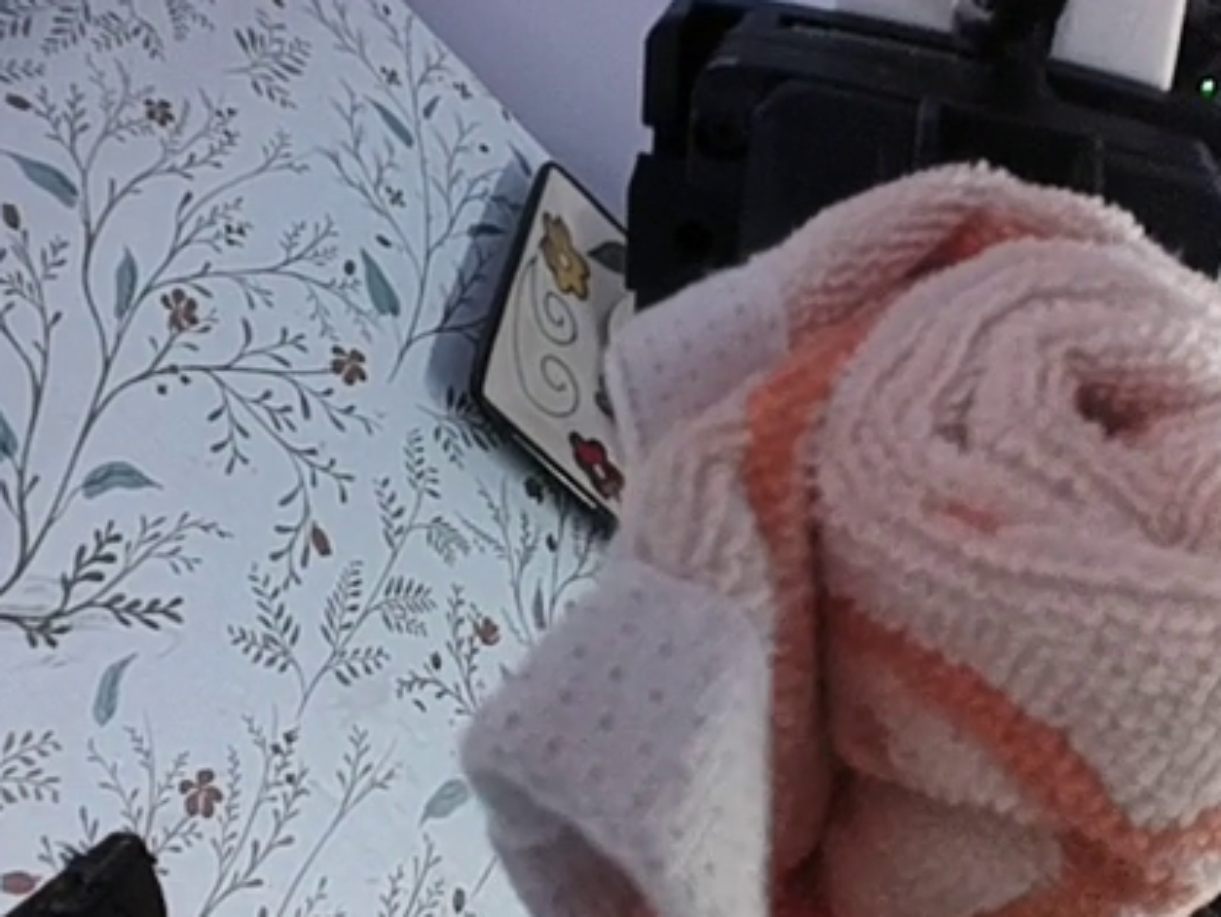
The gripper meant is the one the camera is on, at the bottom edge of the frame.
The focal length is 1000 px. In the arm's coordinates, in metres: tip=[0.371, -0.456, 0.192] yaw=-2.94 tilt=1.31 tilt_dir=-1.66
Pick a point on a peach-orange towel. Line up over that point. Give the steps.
Peach-orange towel: at (1012, 600)
Where the gripper would land: (582, 901)
Gap right in the image: about -0.025 m, after correcting for the viewing angle (in raw pixels, the point is right of the landing spot)
Gap up in the image: about 0.002 m
Image right, in the arm's axes = (cos(yaw), sin(yaw)) = (cos(-2.94), sin(-2.94)) = (-0.980, -0.200)
Image up, in the arm's axes = (-sin(yaw), cos(yaw)) = (0.200, -0.980)
Move = gap right * image right + gap up * image up = -0.025 * (-0.980, -0.200) + 0.002 * (0.200, -0.980) = (0.025, 0.003) m
Goal = tip + move = (0.371, -0.456) + (0.025, 0.003) = (0.396, -0.453) m
Distance to move = sqrt(0.025^2 + 0.003^2) = 0.025 m
Lined up before moving (within 0.02 m)? 0.025 >= 0.02, so no
